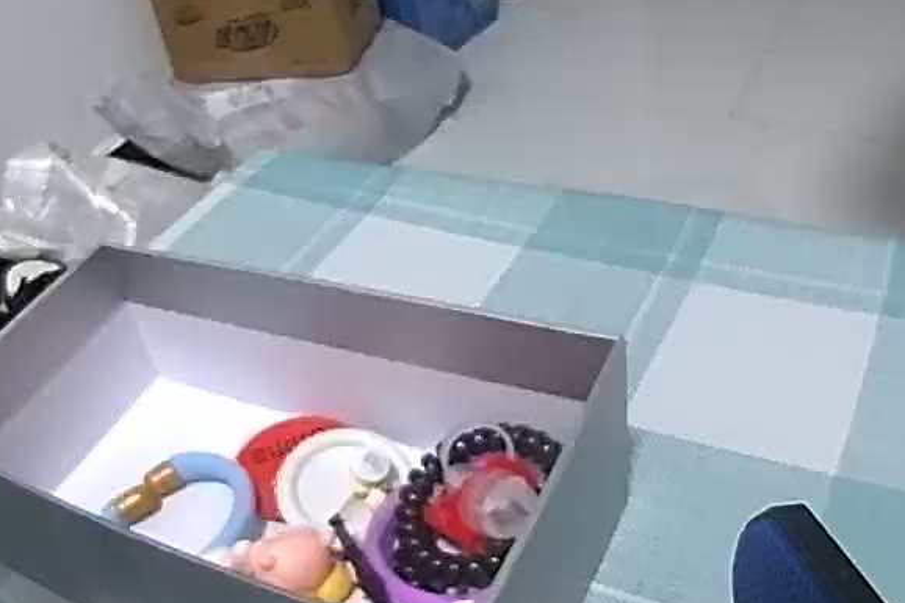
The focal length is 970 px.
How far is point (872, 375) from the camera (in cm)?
27.4
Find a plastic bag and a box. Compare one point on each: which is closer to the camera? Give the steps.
Plastic bag: pixel (368, 115), depth ≈ 121.5 cm
Box: pixel (151, 356), depth ≈ 34.6 cm
Compare the depths: 34.6 < 121.5
Answer: box
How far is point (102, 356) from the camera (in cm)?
32.9
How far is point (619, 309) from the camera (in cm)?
33.3
